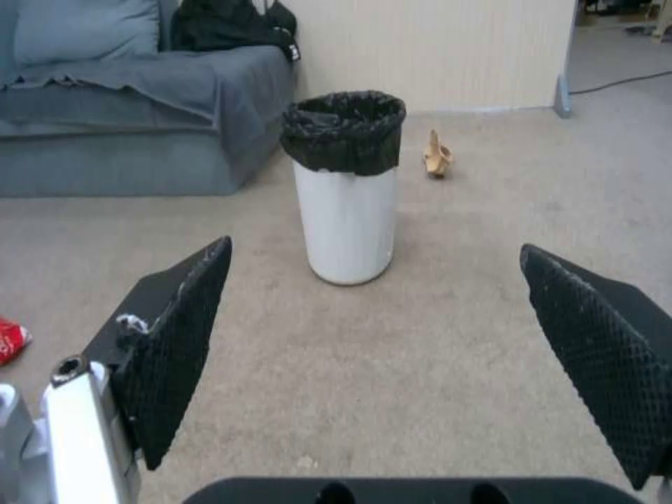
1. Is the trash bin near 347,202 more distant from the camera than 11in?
yes
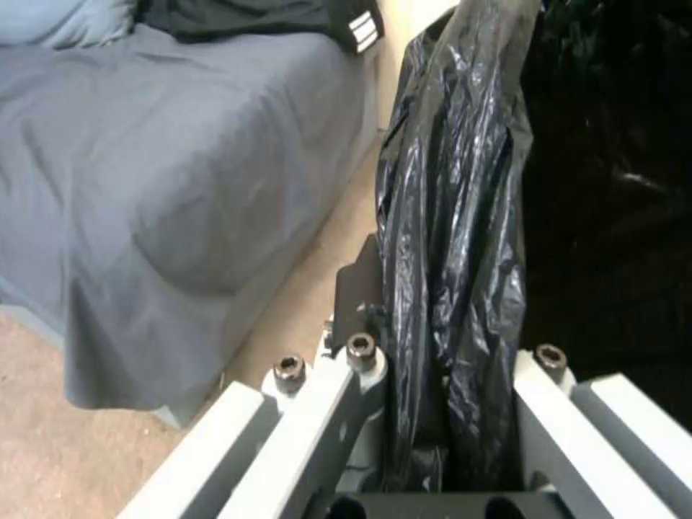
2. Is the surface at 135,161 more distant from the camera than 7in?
yes
